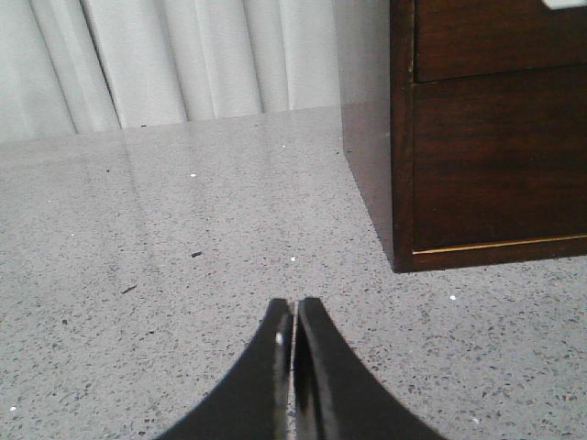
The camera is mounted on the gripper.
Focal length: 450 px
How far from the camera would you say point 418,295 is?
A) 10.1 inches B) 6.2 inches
A
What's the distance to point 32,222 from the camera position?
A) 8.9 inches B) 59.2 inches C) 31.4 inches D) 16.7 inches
D
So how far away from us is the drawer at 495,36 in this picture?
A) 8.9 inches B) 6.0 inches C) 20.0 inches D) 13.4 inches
A
